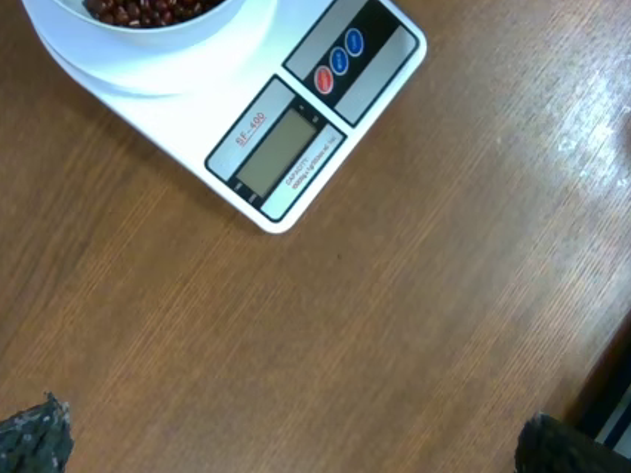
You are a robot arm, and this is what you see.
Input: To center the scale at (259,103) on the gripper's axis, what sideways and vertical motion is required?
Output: Left by 2.4 cm / up by 3.5 cm
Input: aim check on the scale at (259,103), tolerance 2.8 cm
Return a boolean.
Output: False
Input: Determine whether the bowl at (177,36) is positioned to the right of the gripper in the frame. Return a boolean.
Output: False
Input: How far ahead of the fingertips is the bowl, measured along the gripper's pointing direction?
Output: 18.4 cm
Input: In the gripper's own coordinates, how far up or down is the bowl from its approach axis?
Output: Up by 7.0 cm
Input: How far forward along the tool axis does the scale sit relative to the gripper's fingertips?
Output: 22.0 cm
